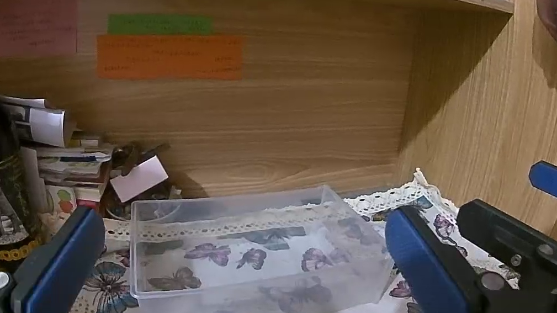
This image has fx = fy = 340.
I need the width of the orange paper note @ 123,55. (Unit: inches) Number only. 2.3
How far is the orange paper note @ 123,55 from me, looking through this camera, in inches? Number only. 17.4
